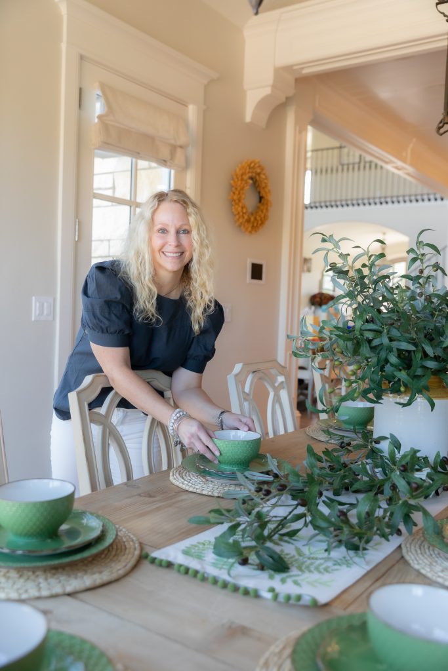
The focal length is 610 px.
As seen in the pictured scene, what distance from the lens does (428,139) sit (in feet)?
22.4

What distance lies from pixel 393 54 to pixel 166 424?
308cm

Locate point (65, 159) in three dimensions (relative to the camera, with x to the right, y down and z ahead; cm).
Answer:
(-75, -83, 288)

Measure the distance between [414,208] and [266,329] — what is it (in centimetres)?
867

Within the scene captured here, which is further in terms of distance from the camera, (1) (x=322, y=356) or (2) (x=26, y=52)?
(2) (x=26, y=52)

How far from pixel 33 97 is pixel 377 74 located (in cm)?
314

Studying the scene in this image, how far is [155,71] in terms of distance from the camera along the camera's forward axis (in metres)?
3.36

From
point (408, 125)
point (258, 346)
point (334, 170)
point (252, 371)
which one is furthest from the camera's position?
point (334, 170)

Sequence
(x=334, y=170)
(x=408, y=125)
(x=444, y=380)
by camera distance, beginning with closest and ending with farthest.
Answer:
1. (x=444, y=380)
2. (x=408, y=125)
3. (x=334, y=170)

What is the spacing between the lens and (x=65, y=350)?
115 inches

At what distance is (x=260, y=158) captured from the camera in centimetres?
427

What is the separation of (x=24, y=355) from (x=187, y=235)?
1.23 meters

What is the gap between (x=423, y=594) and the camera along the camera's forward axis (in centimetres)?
58

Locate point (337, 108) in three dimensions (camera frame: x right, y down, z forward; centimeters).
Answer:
(96, -192, 512)

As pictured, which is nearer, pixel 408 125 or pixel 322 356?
pixel 322 356

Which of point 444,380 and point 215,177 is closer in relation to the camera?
point 444,380

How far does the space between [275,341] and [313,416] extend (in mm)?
2321

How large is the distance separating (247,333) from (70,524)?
3353mm

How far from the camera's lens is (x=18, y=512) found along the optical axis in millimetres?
820

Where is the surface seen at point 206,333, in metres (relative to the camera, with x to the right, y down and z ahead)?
(-0.05, -0.01, 1.95)

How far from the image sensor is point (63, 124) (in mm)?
2859

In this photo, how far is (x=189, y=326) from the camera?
192 centimetres

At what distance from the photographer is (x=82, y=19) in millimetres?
2885
